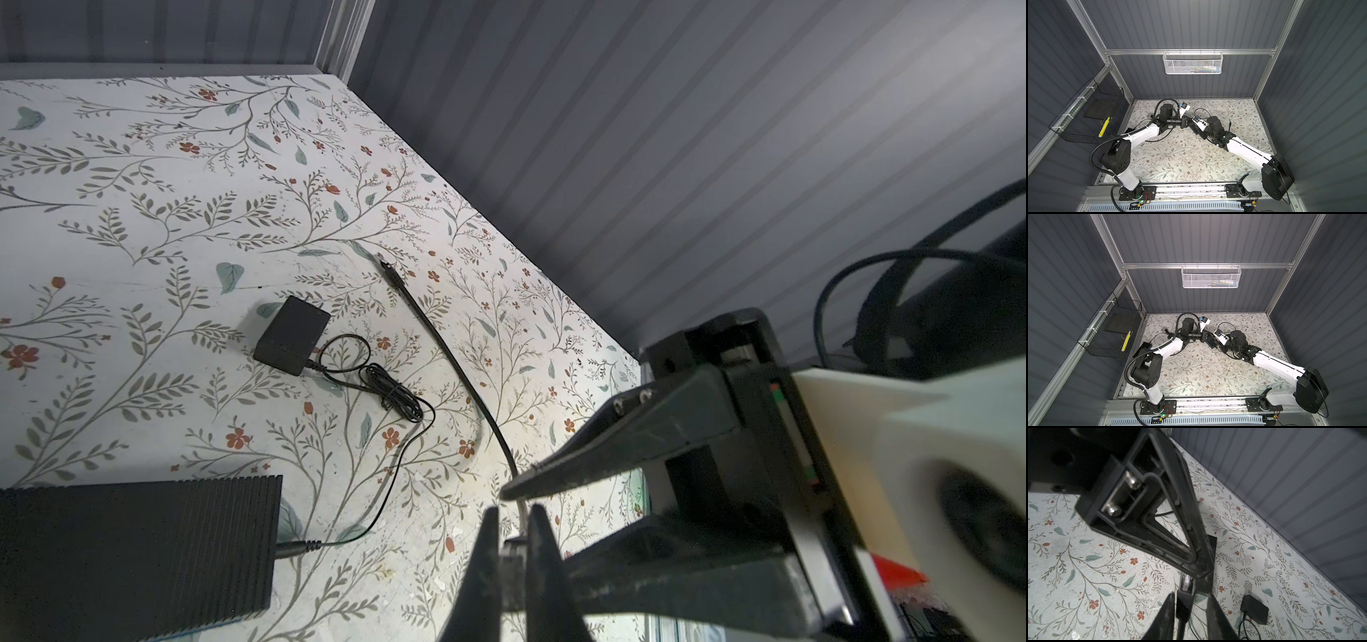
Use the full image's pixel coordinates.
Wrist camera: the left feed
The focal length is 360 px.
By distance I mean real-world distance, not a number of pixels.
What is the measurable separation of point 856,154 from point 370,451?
686mm

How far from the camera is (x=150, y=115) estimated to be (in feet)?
1.095

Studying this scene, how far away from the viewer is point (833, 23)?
1.419 ft

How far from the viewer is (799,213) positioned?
0.538 m

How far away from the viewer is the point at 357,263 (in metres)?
0.391

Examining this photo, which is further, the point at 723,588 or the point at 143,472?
the point at 143,472

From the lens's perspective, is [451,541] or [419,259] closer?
[451,541]

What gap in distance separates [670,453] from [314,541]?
226mm

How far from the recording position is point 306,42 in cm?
54.9

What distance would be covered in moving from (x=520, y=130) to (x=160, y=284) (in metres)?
0.497

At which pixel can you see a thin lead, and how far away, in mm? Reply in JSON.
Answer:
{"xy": [389, 389], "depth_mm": 319}

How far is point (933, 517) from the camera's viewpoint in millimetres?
63

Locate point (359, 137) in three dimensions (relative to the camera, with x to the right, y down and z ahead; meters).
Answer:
(-0.223, -0.244, 0.519)

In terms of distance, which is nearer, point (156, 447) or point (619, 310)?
point (156, 447)

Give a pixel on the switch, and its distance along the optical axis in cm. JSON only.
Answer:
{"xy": [132, 554], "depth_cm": 17.1}

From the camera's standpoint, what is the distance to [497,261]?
22.67 inches

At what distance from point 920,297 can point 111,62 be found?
0.635 m

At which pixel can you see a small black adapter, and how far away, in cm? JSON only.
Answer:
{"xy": [291, 333], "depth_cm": 27.8}

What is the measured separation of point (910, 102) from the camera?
17.63 inches

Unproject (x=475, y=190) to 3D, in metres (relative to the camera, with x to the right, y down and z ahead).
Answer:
(-0.071, -0.222, 0.657)
